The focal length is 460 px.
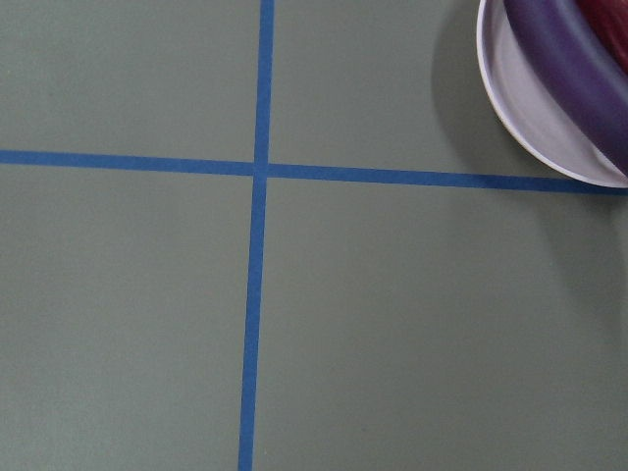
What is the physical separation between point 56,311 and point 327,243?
0.20m

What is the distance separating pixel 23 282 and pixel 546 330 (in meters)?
0.38

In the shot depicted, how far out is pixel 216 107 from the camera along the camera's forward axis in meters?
0.33

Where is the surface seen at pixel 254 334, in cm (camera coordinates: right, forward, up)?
(-4.2, 32.4, -6.9)

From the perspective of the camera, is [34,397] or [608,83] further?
[34,397]

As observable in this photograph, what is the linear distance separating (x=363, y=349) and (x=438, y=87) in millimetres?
196

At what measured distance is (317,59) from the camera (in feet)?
1.07

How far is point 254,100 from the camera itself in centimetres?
32.5

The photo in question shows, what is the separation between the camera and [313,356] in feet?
1.07

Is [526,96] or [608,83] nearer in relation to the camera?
[608,83]

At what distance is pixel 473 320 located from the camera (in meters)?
0.33

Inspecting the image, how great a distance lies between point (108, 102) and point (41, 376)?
200mm

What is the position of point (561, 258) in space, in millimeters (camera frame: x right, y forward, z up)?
(179, 329, -15)

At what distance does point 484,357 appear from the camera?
1.075ft

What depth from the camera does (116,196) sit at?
12.71 inches

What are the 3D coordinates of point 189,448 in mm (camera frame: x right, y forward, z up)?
(-88, 323, -150)

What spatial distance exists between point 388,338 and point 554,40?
0.23 meters

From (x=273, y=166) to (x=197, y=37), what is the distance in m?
0.11

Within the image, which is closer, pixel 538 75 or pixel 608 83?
pixel 608 83

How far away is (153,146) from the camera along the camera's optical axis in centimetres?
32.4

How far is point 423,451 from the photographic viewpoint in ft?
1.07
